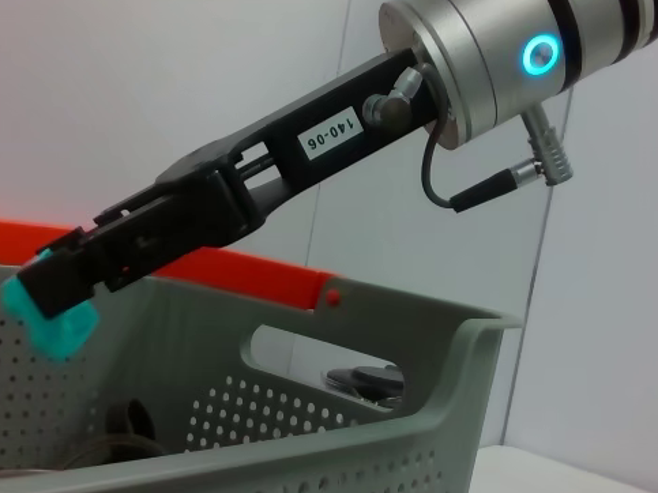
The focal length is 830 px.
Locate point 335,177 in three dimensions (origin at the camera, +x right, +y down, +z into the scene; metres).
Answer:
(0.005, -0.053, 0.643)

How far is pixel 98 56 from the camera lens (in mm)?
472

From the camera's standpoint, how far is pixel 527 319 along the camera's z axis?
37.05 inches

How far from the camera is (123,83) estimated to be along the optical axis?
48.6 cm

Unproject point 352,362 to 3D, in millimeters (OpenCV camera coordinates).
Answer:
(20, 99, 698)

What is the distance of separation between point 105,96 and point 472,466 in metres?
0.289

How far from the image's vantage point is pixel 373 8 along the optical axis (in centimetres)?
64.3

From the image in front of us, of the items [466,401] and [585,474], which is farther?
[585,474]

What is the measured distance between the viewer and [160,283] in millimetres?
503

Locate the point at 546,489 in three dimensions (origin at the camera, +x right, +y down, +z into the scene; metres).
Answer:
(0.210, 0.235, 0.800)

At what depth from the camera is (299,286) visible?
0.467 meters

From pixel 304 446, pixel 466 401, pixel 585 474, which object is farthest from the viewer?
pixel 585 474

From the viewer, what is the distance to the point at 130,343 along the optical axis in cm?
49.6

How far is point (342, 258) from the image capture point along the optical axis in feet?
2.190

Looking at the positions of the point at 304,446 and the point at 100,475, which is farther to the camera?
the point at 304,446

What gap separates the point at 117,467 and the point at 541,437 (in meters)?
0.801

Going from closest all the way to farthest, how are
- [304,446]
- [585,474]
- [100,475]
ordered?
[100,475] → [304,446] → [585,474]

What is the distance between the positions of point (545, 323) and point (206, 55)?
55.3 centimetres

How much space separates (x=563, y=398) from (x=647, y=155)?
0.274 meters

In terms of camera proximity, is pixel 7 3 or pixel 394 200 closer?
pixel 7 3

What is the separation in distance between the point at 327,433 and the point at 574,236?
0.717 metres

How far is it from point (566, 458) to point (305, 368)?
0.401m

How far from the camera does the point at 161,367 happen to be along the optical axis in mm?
501
